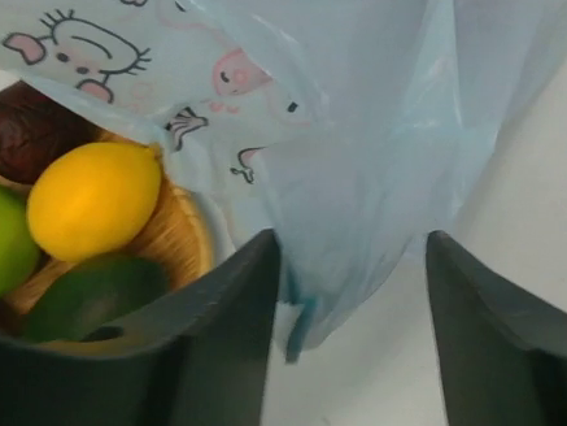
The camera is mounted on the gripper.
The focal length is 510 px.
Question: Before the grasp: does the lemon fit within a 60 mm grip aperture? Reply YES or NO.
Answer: NO.

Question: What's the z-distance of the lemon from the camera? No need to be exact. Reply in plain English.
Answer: Maybe 300 mm.

